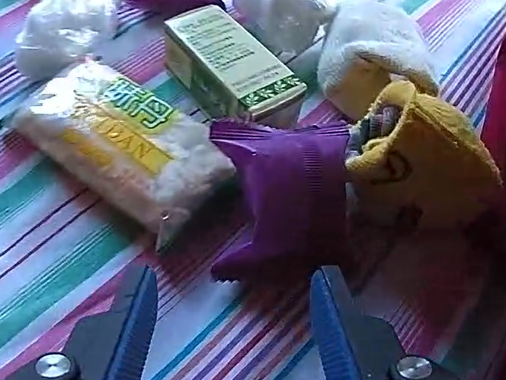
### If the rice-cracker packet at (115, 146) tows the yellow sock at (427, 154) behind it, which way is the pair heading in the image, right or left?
left

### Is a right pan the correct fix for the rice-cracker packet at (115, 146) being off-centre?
no

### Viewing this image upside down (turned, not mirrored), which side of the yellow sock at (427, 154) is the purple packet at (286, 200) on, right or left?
right

